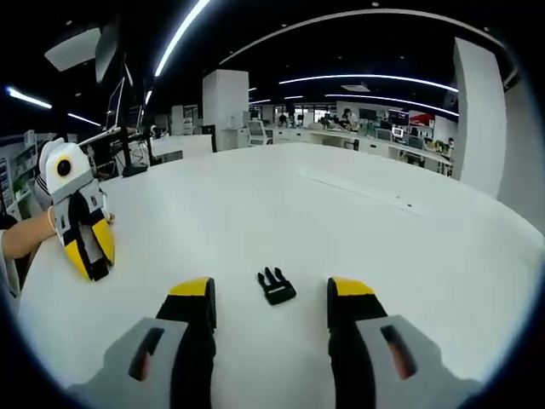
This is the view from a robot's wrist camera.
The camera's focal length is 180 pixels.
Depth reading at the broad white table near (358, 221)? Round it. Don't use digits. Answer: Twenty-two centimetres.
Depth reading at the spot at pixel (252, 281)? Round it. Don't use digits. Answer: Fourteen centimetres.
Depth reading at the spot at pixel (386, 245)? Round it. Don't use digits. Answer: Seventeen centimetres.
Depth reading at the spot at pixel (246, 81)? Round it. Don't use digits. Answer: Four hundred eighteen centimetres.
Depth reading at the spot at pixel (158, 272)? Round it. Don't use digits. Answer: Fourteen centimetres.
